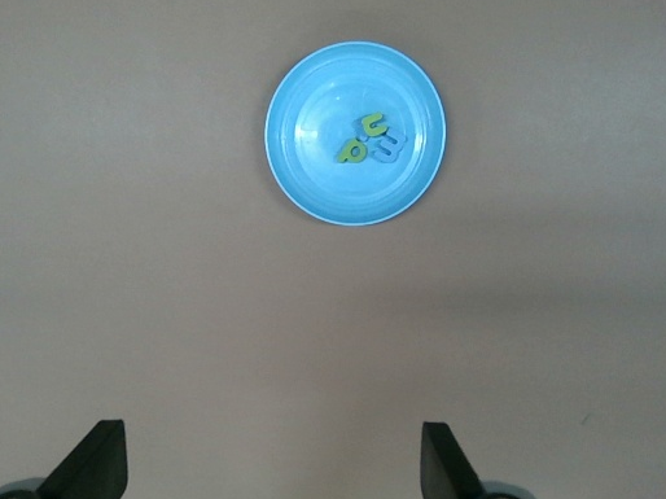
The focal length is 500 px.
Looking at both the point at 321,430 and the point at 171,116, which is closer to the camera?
the point at 171,116

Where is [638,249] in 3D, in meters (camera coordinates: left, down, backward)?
(-0.361, 0.000, -0.612)

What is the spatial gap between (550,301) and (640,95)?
0.252 metres

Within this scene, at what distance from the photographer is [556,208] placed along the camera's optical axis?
602 mm

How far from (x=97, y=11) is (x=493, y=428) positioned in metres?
0.694

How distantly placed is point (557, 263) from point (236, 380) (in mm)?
421

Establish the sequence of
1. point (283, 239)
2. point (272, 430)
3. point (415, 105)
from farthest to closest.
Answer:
point (272, 430) > point (283, 239) > point (415, 105)

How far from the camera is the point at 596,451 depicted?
0.655 metres

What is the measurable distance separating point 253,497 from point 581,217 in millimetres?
549

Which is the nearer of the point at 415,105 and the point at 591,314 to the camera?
the point at 415,105

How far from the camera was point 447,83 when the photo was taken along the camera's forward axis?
577 mm

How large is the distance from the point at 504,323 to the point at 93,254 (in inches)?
20.24

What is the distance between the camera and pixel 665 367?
0.637 metres

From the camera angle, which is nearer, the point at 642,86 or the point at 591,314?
the point at 642,86

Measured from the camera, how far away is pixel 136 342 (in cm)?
62.6

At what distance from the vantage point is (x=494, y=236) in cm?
60.7

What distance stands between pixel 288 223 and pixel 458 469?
1.626ft

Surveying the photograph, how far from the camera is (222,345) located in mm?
628

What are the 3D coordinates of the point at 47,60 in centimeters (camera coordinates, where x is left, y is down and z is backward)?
(33.3, -22.0, -56.7)

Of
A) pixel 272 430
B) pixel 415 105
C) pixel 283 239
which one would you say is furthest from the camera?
pixel 272 430

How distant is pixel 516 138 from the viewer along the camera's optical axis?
588mm

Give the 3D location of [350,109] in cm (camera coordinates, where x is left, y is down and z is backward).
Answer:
(-1.9, -15.8, -57.4)

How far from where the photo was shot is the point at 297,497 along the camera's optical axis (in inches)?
26.15
